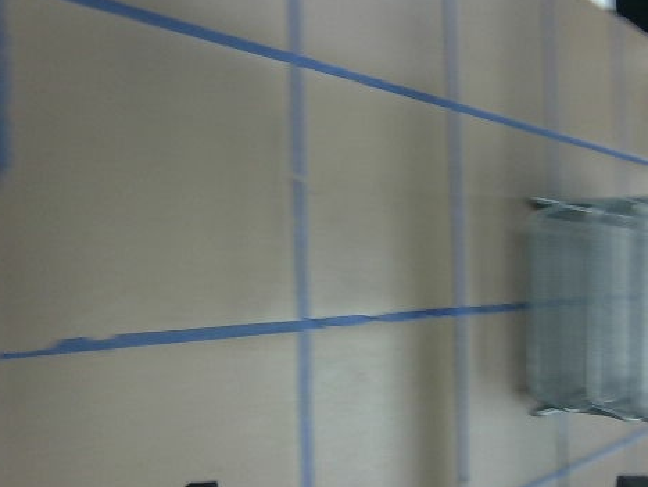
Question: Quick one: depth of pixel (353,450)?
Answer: 0.621m or so.

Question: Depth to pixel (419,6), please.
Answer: Estimated at 0.698m.

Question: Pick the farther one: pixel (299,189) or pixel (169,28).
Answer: Pixel (299,189) is the more distant one.

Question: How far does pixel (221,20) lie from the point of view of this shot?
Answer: Depth: 0.530m.

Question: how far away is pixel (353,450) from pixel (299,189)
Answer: Somewhere around 0.258m.

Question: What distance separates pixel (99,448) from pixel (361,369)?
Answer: Around 0.261m, point to point.

